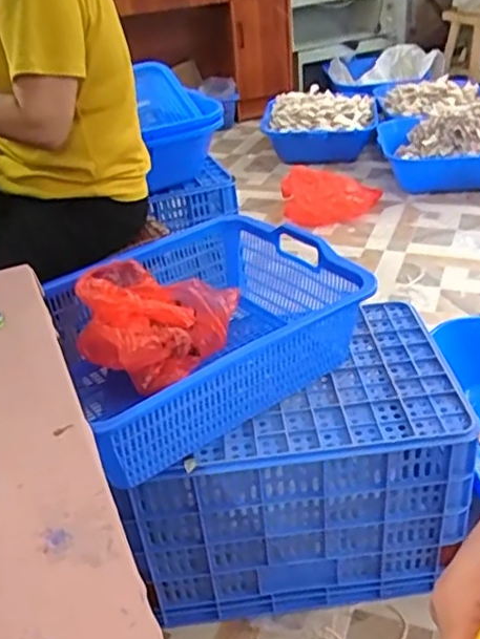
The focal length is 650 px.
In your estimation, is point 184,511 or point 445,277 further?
point 445,277

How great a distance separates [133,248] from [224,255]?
0.174 meters

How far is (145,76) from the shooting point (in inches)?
71.35

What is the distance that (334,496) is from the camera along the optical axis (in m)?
0.991

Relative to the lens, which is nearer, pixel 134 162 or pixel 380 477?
pixel 380 477

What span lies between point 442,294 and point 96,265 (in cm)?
118.5

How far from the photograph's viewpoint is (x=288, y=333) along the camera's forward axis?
2.996 ft

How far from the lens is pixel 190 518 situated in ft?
3.258

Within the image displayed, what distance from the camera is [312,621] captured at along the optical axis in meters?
1.103

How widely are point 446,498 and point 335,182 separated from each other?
5.613 ft

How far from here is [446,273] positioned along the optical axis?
201.5cm

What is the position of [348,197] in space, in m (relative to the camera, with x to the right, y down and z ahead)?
(0.401, -0.450, 2.421)

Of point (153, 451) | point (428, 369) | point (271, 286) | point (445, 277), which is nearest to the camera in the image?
point (153, 451)

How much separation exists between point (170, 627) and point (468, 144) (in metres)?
2.040

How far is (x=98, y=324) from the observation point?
3.410 ft

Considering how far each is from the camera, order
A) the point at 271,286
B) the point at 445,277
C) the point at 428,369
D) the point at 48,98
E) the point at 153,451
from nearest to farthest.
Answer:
the point at 153,451, the point at 48,98, the point at 428,369, the point at 271,286, the point at 445,277

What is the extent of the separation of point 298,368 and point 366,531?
29.7 cm

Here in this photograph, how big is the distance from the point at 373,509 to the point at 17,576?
717 mm

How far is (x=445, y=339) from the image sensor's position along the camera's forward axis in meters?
1.464

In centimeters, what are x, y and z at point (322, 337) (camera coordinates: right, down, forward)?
(12.8, 2.8, 100.2)

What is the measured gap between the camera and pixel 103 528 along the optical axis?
44.2 centimetres

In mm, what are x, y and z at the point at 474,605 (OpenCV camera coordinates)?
(101, 124, 272)

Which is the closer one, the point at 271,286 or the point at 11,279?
the point at 11,279
